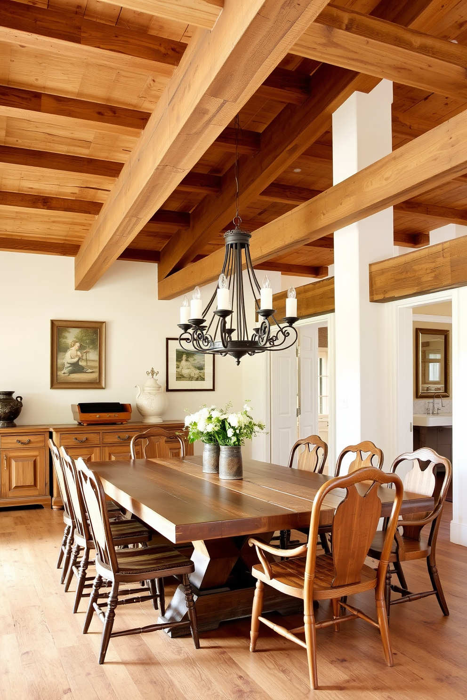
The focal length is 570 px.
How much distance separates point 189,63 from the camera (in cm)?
245

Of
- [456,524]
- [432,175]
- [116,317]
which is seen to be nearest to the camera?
[432,175]

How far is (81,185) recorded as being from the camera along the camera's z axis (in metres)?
4.87

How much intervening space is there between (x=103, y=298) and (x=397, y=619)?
5.07m

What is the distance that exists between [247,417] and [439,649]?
153cm

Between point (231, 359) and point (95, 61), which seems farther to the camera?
point (231, 359)

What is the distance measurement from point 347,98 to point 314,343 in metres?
3.66

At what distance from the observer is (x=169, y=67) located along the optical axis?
9.97 ft

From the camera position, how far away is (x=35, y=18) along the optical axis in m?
2.74

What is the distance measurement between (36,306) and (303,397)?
3.49 meters

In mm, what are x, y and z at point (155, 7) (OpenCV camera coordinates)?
(-259, -1134, 1871)

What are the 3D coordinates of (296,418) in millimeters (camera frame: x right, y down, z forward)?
(829, 903, 7410)

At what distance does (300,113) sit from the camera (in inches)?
168

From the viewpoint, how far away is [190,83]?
2426mm

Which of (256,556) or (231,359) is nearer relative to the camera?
(256,556)

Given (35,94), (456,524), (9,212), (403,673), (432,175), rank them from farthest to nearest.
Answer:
(9,212), (456,524), (35,94), (432,175), (403,673)

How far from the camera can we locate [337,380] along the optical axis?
15.8 ft

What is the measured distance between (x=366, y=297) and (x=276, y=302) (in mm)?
2208

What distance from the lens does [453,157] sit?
2.77 m

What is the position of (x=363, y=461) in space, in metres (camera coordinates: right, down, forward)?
(0.83, 0.71, 3.60)

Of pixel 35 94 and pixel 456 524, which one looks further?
pixel 456 524

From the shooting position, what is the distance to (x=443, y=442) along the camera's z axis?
25.2ft

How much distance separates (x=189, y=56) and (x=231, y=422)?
1.91 m
